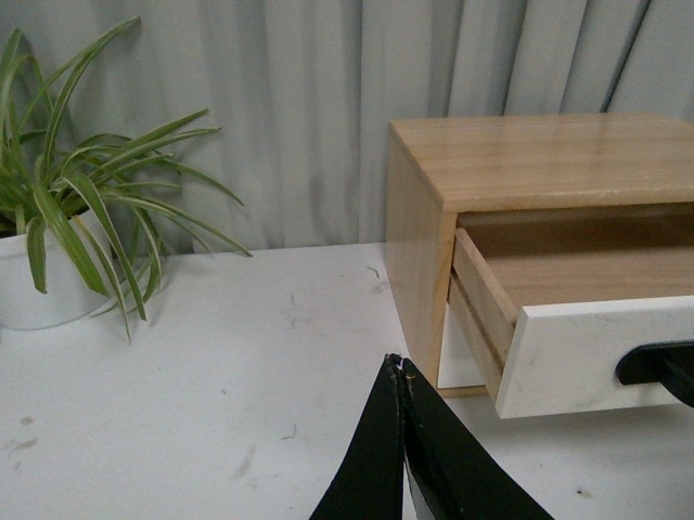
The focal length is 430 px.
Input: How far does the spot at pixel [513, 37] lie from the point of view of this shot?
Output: Maybe 53.2 cm.
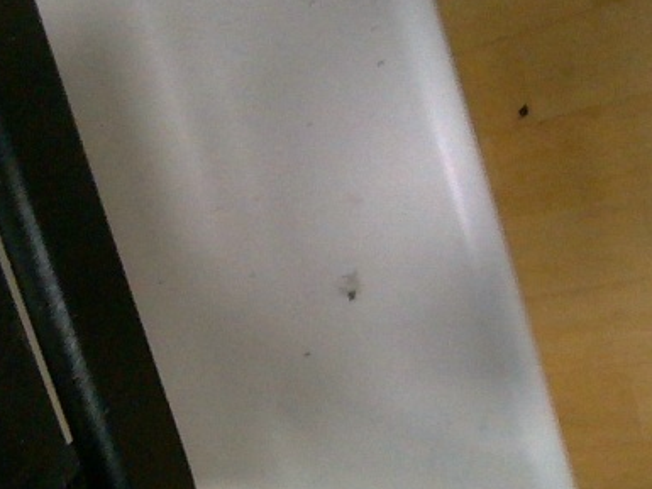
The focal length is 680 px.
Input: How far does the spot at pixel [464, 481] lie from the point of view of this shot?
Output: Maybe 24.7 cm.
